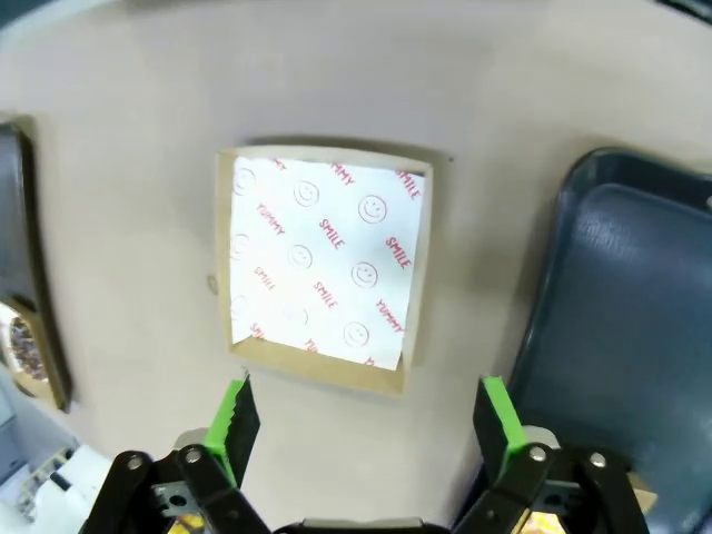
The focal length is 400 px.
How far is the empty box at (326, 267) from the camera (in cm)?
26.0
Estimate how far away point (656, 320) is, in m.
0.205
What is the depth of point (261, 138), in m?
0.251
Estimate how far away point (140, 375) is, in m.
0.374
